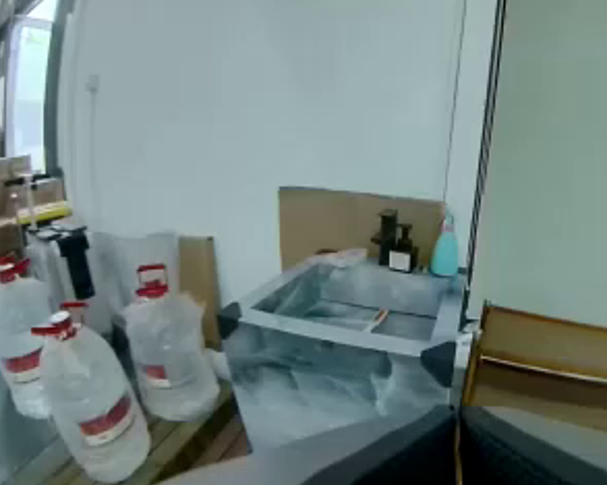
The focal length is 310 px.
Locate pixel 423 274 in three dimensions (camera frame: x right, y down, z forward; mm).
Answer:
(338, 94, 859)

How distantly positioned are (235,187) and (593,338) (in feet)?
4.54

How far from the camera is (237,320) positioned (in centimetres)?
68.8

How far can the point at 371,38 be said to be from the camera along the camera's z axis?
3.031ft

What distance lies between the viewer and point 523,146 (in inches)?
35.26

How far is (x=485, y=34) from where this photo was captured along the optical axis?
28.66 inches

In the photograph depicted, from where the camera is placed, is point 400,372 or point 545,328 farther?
point 545,328

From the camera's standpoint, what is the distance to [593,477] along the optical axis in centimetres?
3.6

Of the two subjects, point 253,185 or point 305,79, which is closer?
point 305,79

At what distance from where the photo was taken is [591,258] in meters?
0.83

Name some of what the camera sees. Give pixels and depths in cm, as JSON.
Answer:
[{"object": "squeegee", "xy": [384, 320], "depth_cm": 87.3}]

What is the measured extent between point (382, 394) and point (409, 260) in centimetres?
41.4

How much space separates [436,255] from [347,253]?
0.916 ft

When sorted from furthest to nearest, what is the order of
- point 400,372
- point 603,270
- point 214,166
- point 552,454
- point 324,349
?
point 214,166
point 603,270
point 324,349
point 400,372
point 552,454

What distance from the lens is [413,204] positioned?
37.03 inches

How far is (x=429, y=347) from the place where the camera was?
0.52 m

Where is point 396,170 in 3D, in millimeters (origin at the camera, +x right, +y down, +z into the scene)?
(286, -235, 976)

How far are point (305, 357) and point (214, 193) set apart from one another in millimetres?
944
